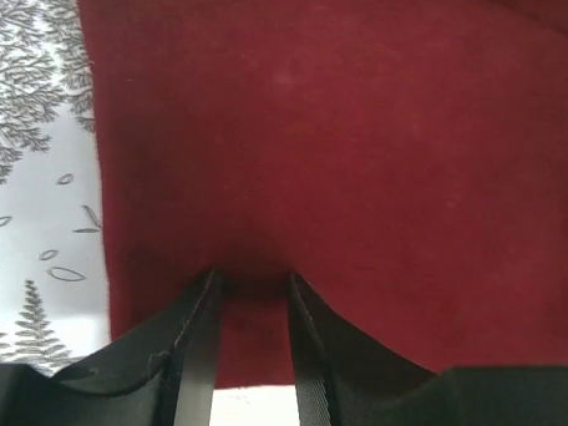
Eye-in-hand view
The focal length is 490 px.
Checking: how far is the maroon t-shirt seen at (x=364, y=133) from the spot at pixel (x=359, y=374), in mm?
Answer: Approx. 74 mm
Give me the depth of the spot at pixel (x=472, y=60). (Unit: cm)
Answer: Approx. 12.8 cm
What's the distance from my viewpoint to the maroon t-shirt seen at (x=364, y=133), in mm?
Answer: Approx. 131 mm
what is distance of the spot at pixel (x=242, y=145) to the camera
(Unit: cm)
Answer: Approx. 12.5 cm
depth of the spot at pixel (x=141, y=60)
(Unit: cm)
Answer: Approx. 11.0 cm
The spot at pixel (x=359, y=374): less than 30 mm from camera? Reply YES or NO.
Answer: NO
